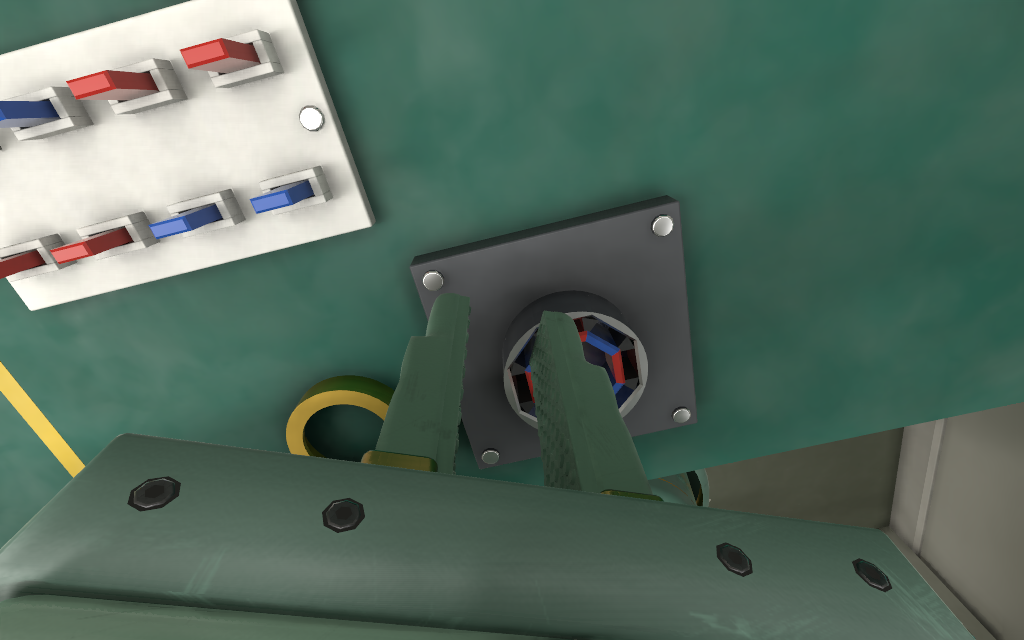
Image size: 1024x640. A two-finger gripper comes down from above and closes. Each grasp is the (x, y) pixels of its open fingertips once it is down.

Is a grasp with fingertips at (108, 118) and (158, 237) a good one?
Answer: No

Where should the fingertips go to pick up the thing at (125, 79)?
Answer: [[110, 26], [166, 142]]

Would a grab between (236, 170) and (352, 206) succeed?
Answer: Yes

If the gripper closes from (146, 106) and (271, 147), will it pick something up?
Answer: No

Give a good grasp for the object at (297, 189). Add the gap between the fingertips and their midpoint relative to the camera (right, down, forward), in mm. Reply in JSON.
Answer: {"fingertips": [[271, 141], [313, 237]], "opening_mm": 36, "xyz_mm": [-80, -47, 172]}

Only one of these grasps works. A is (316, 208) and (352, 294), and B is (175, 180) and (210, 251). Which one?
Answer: B

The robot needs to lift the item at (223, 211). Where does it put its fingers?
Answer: [[179, 166], [225, 259]]

